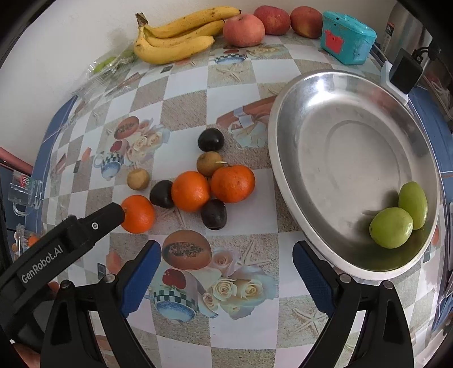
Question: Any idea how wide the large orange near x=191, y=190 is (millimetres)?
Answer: 34 millimetres

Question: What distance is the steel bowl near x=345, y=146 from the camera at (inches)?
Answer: 6.0 inches

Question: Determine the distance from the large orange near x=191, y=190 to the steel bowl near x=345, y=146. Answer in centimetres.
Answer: 16.8 centimetres

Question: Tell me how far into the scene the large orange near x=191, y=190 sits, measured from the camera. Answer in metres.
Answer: 0.141 metres

